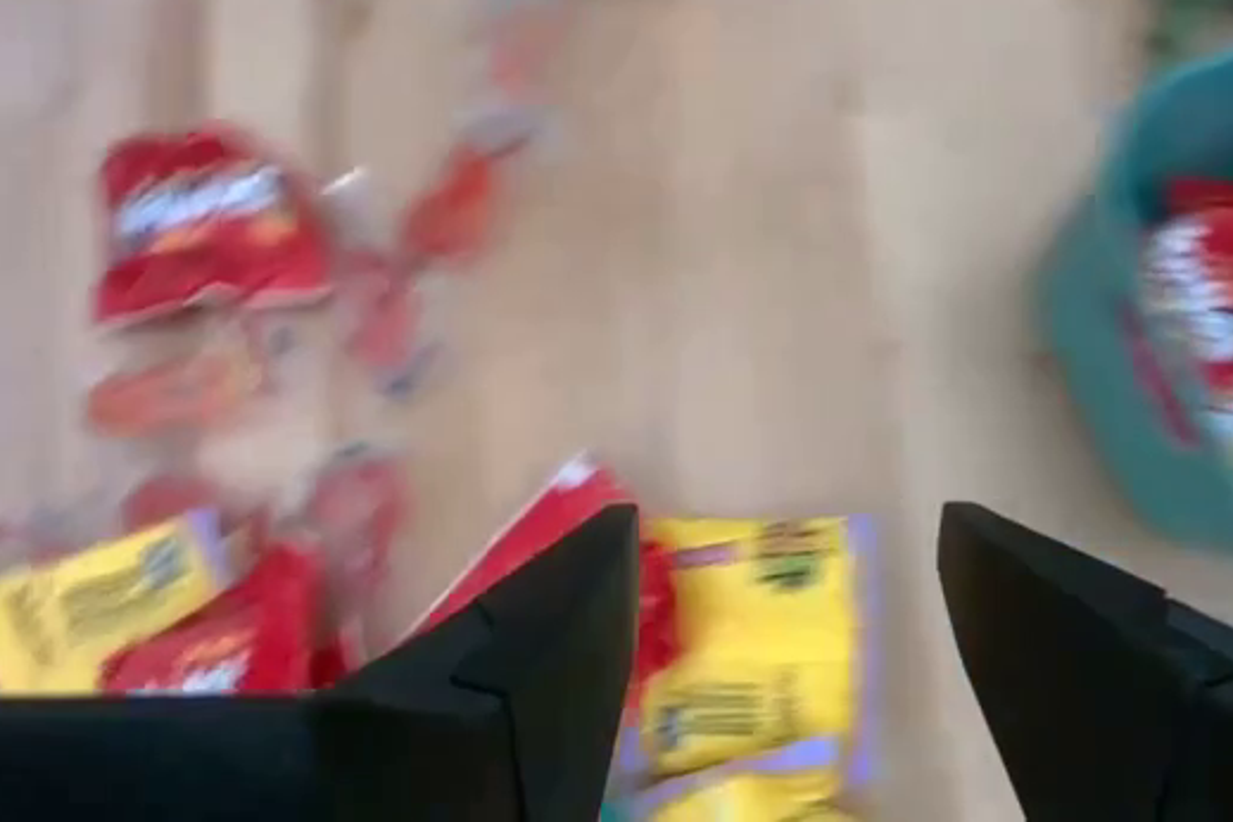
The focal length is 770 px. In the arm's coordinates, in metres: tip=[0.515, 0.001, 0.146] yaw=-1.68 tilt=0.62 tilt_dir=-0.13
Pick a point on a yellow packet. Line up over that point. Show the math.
Yellow packet: at (751, 645)
Going straight down, the gripper lands at: (746, 572)
Gap right in the picture ≈ 0.001 m
Gap up in the picture ≈ -0.022 m
Picture right, in the arm's axes = (cos(yaw), sin(yaw)) = (cos(-1.68), sin(-1.68)) = (-0.109, -0.994)
Picture up, in the arm's axes = (-sin(yaw), cos(yaw)) = (0.994, -0.109)
Move = gap right · picture right + gap up · picture up = 0.001 · (-0.109, -0.994) + (-0.022) · (0.994, -0.109) = (-0.022, 0.001) m
Target = tip + move = (0.515, 0.001) + (-0.022, 0.001) = (0.493, 0.002) m
Length of the move = √((-0.022)² + 0.001²) = 0.022 m
Lined up to begin with (within 0.02 m)? 0.022 ≥ 0.02, so no
